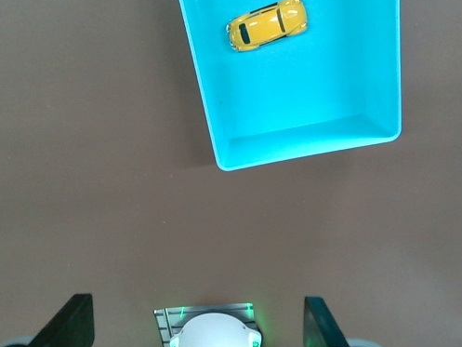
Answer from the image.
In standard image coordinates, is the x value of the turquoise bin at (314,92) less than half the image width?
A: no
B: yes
A
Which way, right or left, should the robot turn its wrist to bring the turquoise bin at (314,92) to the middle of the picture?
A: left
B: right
B
